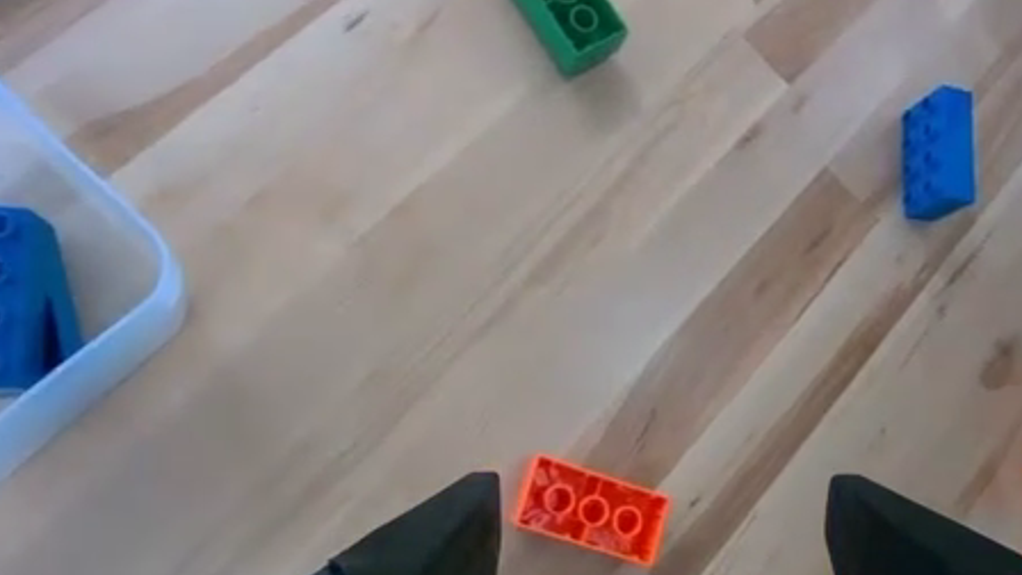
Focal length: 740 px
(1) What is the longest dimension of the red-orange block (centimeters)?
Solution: 6.6
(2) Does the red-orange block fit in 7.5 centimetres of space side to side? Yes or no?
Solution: Yes.
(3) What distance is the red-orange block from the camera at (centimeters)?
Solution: 32.3
